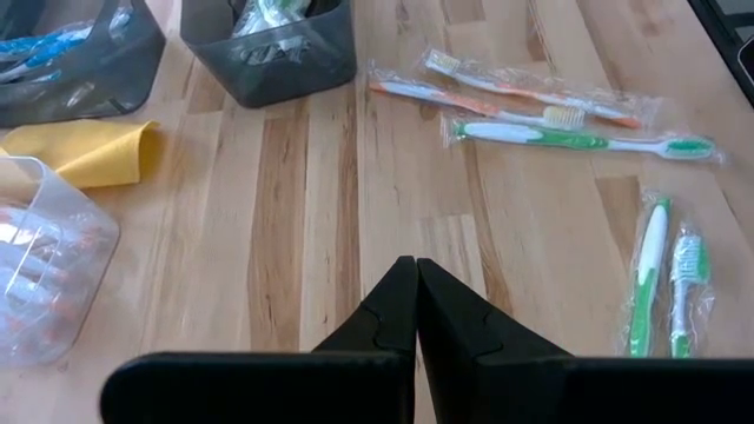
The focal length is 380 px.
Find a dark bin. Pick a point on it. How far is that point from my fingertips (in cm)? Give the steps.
Where the fingertips would meet: at (414, 282), depth ≈ 11.0 cm
Dark bin: at (263, 84), depth ≈ 34.1 cm
Ahead = object depth − fingertip depth = 34.1 − 11.0 = 23.1 cm
Right of the fingertips ≈ -11.4 cm
Down from the fingertips ≈ -13.7 cm
Straight-line distance = √(ahead² + right² + down²) = √(23.1² + (-11.4)² + (-13.7)²) = 29.2 cm
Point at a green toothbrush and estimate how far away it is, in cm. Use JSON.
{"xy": [695, 147], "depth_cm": 28.6}
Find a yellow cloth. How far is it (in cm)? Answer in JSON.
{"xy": [85, 164], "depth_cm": 32.1}
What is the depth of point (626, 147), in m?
0.30
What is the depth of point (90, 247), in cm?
30.7
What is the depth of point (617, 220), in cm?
27.6
